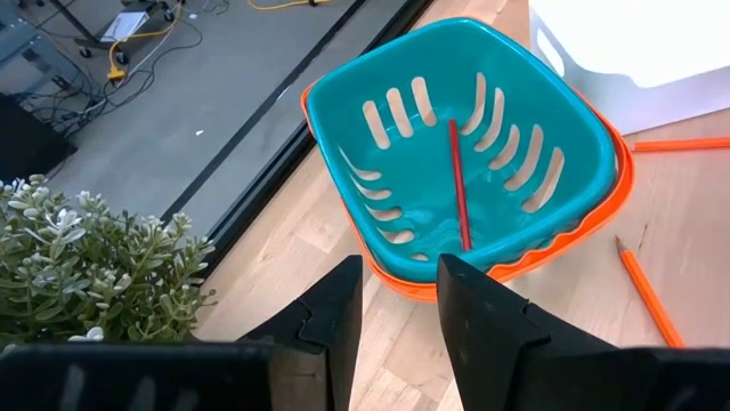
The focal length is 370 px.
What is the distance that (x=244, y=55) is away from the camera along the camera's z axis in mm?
2356

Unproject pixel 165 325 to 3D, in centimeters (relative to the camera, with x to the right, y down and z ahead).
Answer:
(-10.2, 5.9, 18.5)

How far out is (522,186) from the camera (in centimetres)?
31.2

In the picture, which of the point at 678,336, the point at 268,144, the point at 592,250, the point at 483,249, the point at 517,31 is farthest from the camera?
the point at 268,144

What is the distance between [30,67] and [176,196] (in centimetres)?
169.1

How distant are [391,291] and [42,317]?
21.3 centimetres

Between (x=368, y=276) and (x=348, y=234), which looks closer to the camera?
(x=368, y=276)

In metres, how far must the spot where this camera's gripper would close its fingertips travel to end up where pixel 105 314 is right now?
0.15

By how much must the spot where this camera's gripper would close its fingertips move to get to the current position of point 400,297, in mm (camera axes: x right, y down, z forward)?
(16, 51, 184)

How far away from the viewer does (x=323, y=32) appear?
2.25 m

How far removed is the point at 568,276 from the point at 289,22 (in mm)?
2604

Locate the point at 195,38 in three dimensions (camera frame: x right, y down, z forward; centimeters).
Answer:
(-127.0, -126.1, 269.9)

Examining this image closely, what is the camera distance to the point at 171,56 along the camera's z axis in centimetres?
264.4

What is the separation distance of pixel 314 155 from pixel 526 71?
228 millimetres

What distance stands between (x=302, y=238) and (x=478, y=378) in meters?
0.29

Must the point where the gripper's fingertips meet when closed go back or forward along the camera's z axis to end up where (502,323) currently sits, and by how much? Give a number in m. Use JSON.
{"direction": "back", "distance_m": 0.040}

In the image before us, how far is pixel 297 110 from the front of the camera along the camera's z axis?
1903mm

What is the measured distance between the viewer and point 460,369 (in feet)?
0.30

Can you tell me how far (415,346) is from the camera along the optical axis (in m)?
0.27

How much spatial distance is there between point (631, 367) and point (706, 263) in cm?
28.8

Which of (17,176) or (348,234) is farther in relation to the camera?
(17,176)

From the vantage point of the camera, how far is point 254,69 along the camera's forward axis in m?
2.24

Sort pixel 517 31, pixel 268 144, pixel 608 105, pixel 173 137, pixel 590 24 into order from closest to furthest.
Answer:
1. pixel 608 105
2. pixel 590 24
3. pixel 517 31
4. pixel 268 144
5. pixel 173 137

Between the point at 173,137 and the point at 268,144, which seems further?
the point at 173,137

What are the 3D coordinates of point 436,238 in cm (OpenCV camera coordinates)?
(5.8, 2.4, 31.5)

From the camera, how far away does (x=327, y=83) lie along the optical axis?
1.061 feet

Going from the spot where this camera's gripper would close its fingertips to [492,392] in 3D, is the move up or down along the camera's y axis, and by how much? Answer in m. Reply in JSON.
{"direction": "down", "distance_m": 0.018}
